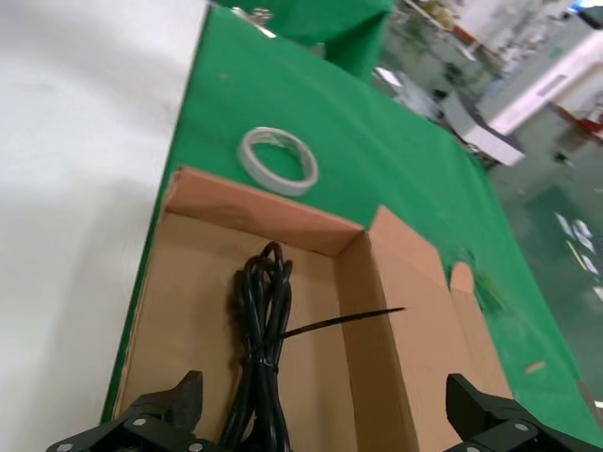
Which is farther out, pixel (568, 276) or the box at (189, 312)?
Pixel (568, 276).
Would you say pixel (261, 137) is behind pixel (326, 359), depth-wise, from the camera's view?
Yep.
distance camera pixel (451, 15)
194.2 inches.
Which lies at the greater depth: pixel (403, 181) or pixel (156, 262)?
Pixel (403, 181).
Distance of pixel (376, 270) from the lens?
12.8 inches.
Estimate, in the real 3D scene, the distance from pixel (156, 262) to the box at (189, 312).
1.8 inches.
